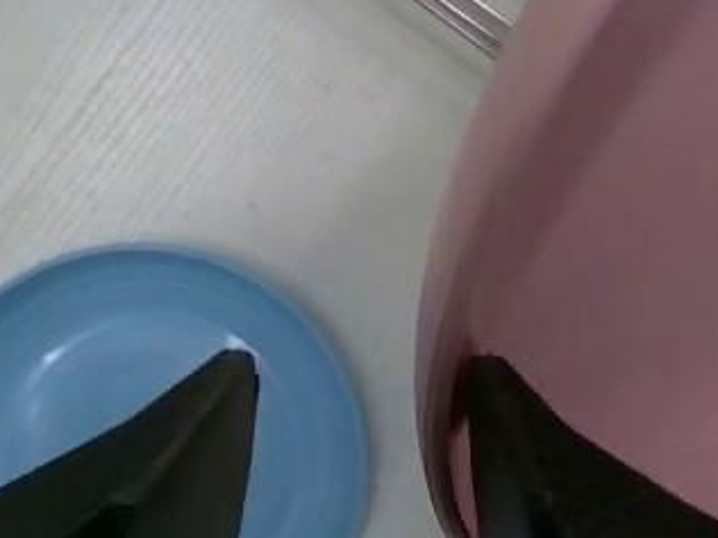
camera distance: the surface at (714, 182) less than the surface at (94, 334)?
Yep.
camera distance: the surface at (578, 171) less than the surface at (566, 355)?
Yep.
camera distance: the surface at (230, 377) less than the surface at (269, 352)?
Yep.
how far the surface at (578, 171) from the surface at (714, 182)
0.032 meters.
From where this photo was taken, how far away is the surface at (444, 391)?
0.127 meters.
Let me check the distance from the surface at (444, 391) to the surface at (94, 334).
0.316 meters.
